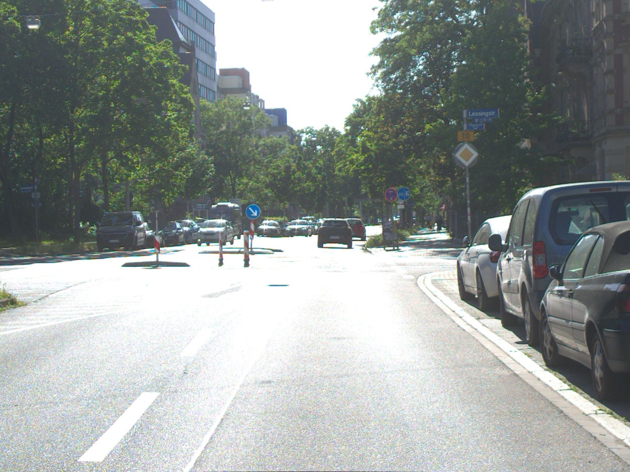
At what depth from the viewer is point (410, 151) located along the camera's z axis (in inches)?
3055

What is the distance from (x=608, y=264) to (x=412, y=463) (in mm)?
3578

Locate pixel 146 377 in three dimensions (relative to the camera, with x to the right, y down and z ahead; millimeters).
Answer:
(-1577, 1314, 12595)

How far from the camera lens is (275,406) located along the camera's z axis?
35.6 ft

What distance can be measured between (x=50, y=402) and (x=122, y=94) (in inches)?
2249

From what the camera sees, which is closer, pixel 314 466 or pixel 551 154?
pixel 314 466

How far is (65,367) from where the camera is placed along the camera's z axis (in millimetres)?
13363

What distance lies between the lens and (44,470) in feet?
26.6

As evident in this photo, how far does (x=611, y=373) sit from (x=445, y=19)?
6198cm

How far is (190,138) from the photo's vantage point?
76.3 meters

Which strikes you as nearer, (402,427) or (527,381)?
(402,427)

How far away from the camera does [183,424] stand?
9909 mm

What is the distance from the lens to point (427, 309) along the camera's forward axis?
2161 cm

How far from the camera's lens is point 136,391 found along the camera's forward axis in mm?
11671

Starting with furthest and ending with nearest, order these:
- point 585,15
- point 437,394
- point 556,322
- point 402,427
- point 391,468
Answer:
point 585,15 > point 556,322 > point 437,394 > point 402,427 > point 391,468

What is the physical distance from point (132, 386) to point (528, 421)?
375 centimetres

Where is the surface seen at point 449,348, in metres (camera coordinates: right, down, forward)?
(1.53, 1.28, 15.46)

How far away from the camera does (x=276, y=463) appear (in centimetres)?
836

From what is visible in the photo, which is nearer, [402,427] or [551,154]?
[402,427]

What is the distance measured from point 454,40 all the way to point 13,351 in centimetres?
5920

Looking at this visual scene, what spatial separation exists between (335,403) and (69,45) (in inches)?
2091

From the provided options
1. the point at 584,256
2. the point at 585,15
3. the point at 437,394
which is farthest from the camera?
the point at 585,15

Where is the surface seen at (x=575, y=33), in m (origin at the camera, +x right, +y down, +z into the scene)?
(13.81, -10.66, 71.55)
